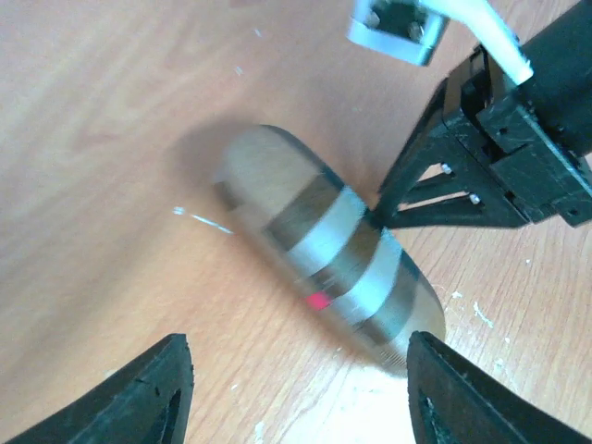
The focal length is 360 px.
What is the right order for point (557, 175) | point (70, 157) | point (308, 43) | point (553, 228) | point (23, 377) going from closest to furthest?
point (557, 175) < point (23, 377) < point (70, 157) < point (308, 43) < point (553, 228)

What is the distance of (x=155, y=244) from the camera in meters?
0.192

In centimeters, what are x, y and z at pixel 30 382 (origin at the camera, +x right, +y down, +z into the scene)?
(-11.8, 7.2, 16.1)

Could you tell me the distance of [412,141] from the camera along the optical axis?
0.682 feet

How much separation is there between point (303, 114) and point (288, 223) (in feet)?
0.331

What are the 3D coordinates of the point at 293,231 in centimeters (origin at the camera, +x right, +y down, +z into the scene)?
(0.0, 0.4, 17.3)

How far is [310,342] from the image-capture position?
0.204m

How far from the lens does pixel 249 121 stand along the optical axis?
228mm

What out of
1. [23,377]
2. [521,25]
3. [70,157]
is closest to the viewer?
[23,377]

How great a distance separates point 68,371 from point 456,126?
0.671 ft

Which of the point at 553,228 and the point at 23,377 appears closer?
the point at 23,377

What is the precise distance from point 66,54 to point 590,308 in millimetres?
400

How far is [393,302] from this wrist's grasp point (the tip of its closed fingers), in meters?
0.100

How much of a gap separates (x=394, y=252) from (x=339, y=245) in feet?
0.120

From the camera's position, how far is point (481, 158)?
0.153 m

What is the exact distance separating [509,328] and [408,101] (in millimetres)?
179

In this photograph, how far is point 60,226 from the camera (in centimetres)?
18.0

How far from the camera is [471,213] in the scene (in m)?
0.183

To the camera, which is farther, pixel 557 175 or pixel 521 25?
pixel 521 25

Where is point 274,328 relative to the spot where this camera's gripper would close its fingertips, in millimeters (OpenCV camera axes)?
(-12, 24, 105)

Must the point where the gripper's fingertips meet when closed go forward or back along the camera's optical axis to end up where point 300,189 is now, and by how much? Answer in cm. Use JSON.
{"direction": "forward", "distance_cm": 8.1}

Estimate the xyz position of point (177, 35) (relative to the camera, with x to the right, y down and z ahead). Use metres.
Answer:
(-0.073, -0.119, 0.227)

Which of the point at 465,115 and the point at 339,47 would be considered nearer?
the point at 465,115

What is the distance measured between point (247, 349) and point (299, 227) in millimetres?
74

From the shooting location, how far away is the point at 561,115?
0.454ft

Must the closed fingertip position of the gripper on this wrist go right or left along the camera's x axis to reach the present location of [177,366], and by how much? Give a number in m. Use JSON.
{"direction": "left", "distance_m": 0.029}

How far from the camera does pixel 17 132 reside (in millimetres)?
185
